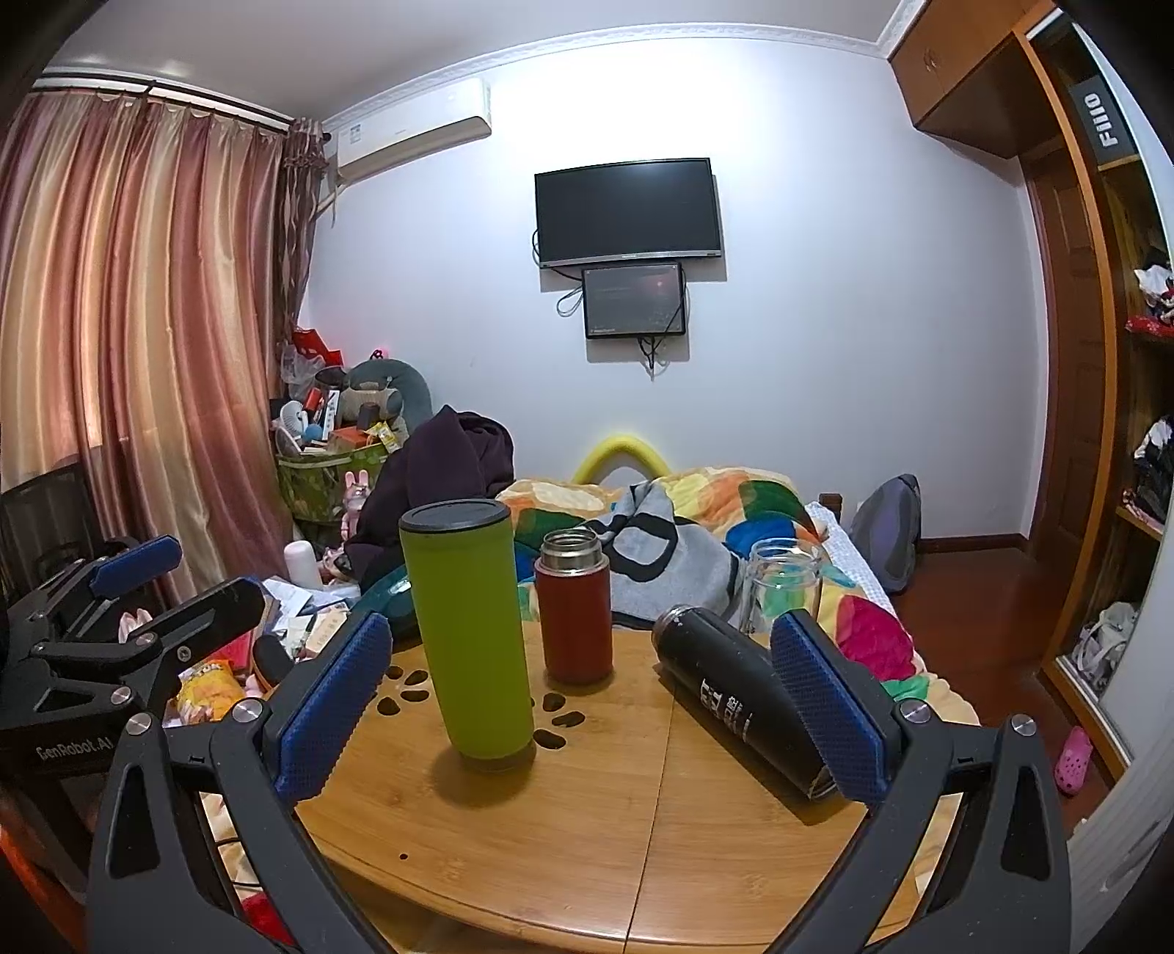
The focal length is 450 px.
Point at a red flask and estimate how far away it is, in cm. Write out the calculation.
Position in the image: (574, 606)
Edges: (539, 609), (611, 606)
Size in pixels = √((611 - 539)² + (609 - 606)²) = 72 px
True size ≈ 5.8 cm
Depth = focal length · true size / size in pixels = 450 · 5.8 / 72 = 36.2 cm
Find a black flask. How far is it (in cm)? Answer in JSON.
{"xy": [742, 705], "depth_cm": 26.0}
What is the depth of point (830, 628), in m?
0.533
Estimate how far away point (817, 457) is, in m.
1.739
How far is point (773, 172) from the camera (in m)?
1.427
